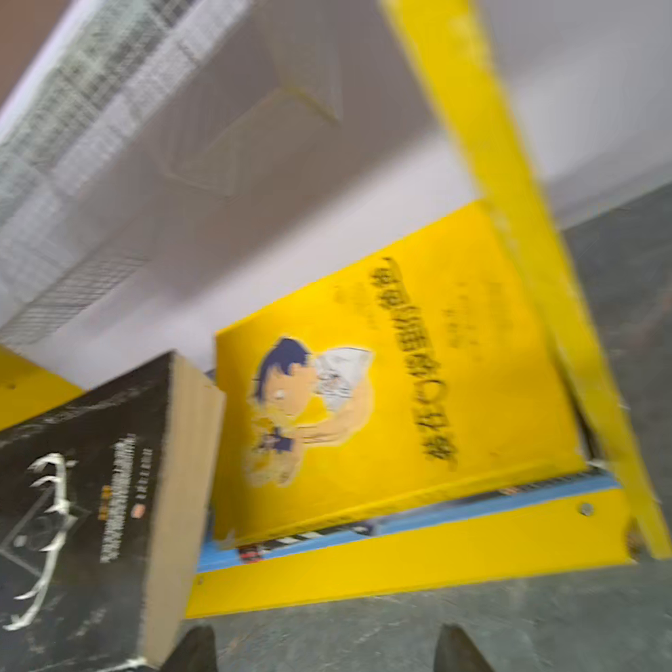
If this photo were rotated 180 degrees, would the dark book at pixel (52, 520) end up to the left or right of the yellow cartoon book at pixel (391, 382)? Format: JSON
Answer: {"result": "right"}
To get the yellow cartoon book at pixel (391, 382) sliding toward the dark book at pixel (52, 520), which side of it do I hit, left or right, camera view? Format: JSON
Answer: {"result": "right"}
